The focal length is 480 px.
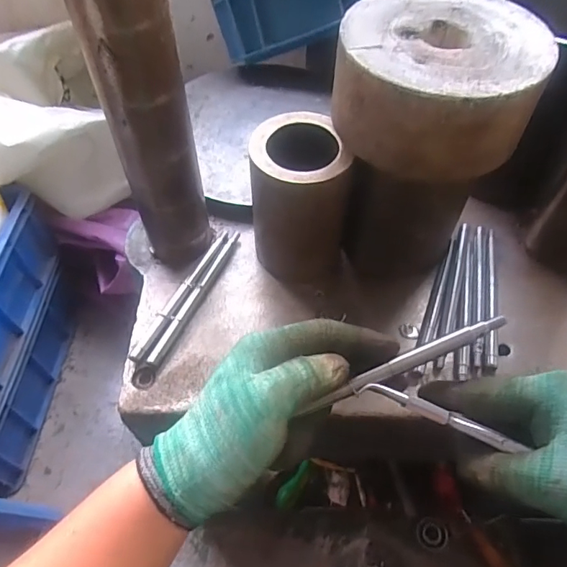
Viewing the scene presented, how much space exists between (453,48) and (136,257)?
343 millimetres

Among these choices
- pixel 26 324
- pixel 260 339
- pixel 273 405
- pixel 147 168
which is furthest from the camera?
pixel 26 324

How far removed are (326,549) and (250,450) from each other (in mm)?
578

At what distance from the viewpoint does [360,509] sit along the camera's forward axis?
0.752 m

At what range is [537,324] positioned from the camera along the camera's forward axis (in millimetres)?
455

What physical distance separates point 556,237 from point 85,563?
481mm

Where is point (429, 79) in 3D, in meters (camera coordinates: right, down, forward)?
(0.092, -0.129, 0.303)

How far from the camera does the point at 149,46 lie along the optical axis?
0.318m

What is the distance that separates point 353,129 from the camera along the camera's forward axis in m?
0.350

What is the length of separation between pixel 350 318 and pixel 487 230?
0.599ft

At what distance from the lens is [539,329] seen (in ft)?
1.483

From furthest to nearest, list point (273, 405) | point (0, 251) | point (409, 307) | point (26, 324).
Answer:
point (26, 324) → point (0, 251) → point (409, 307) → point (273, 405)

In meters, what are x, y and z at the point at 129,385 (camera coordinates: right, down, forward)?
(-0.134, 0.089, 0.416)

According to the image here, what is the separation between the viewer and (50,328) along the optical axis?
35.48 inches

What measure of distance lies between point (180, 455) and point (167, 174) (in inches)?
9.31

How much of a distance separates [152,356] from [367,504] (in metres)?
0.499

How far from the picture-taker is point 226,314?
0.459 metres

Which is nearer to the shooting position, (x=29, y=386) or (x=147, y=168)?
(x=147, y=168)

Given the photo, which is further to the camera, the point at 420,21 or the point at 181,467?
the point at 420,21

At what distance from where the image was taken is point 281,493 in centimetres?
71.7

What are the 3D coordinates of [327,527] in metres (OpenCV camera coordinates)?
(0.068, 0.383, 0.749)

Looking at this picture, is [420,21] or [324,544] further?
[324,544]

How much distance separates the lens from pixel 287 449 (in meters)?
0.298
